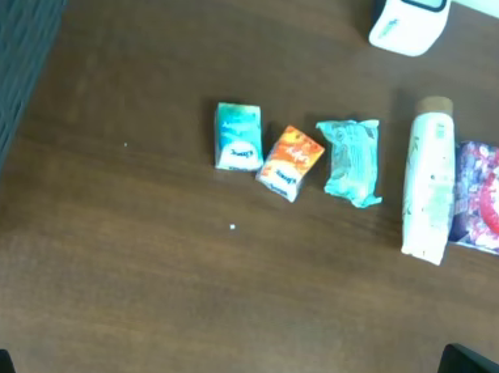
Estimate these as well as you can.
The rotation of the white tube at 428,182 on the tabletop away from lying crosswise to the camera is 83 degrees.
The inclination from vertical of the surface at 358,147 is 80 degrees.
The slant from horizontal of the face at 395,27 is 85 degrees.
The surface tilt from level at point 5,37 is 86 degrees.
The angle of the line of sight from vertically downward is 25 degrees.
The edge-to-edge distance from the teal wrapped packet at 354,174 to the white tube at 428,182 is 4 centimeters.
